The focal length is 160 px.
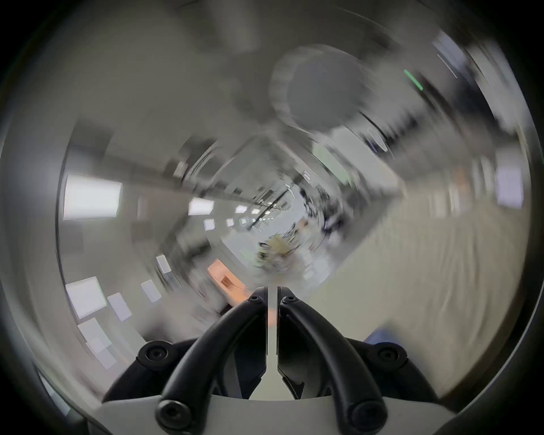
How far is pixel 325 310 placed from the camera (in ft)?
2.67

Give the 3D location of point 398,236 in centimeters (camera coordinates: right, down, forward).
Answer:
(73.4, 10.5, 74.8)

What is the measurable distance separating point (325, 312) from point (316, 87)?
1583mm

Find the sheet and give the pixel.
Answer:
(427, 265)

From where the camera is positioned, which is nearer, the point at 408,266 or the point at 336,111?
the point at 408,266

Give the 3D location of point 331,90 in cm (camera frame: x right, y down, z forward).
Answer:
(47.5, -102.1, 96.7)

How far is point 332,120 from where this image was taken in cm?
120.7

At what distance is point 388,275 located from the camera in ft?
1.93

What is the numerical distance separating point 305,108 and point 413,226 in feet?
3.93

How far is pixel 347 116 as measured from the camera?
1.15 metres

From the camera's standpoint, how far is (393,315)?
1.267 feet

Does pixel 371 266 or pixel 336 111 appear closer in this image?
pixel 371 266

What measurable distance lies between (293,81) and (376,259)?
1382 mm

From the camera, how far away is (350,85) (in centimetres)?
89.6

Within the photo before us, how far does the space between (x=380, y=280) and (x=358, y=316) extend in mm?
205

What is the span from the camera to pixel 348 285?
841mm

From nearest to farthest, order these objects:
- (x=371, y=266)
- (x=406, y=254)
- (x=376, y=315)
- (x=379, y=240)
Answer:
(x=376, y=315) < (x=406, y=254) < (x=371, y=266) < (x=379, y=240)

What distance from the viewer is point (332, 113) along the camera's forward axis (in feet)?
3.78
